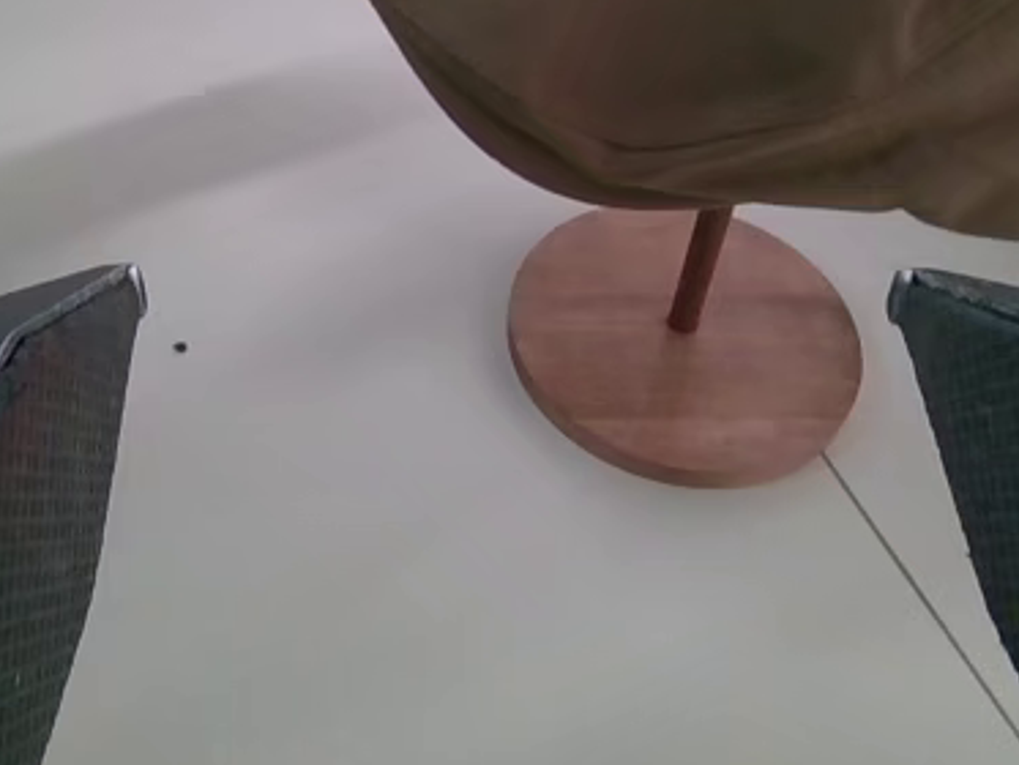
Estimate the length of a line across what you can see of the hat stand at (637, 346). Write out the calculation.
Physical size ≈ 13.7 cm
Endpoints: (512, 346), (859, 346)
Apparent size = 859 − 512 = 347 px
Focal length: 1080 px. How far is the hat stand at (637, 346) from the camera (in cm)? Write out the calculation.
Distance from the camera = focal length × physical size / apparent size = 1080 × 13.7 / 347 = 42.6 cm
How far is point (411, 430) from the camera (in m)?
0.404
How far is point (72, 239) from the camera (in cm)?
47.4
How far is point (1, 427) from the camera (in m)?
0.071
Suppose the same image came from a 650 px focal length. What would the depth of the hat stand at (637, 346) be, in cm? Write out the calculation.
Distance from the camera = focal length × physical size / apparent size = 650 × 13.7 / 347 = 25.7 cm
